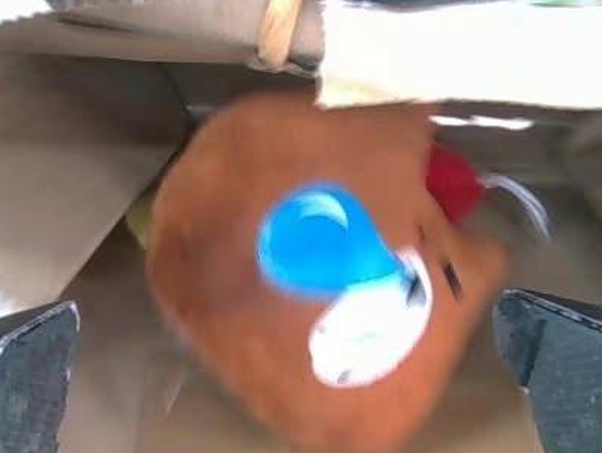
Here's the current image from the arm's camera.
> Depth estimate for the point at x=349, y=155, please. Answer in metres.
Approximately 0.140 metres.
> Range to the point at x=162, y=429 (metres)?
Approximately 0.172 metres.
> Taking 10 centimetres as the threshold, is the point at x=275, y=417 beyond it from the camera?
Yes.
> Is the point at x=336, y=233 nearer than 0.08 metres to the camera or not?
No.
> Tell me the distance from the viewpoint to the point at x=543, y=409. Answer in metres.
Approximately 0.092 metres.
